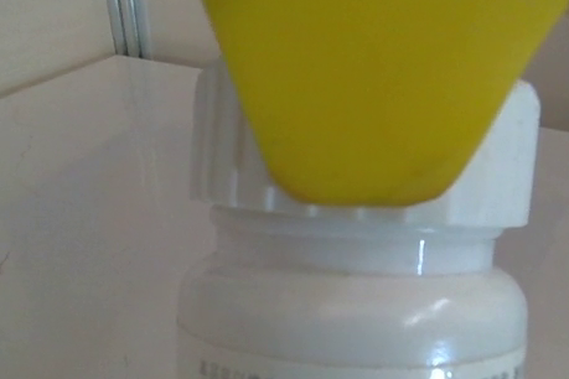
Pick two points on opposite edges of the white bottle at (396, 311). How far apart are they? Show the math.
True size ≈ 4.2 cm
Opposite edges: (180, 299), (526, 319)
Size in pixels = √((526 − 180)² + (319 − 299)²) = 347 px
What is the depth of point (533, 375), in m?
0.26
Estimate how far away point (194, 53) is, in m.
0.70
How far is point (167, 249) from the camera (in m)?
0.33
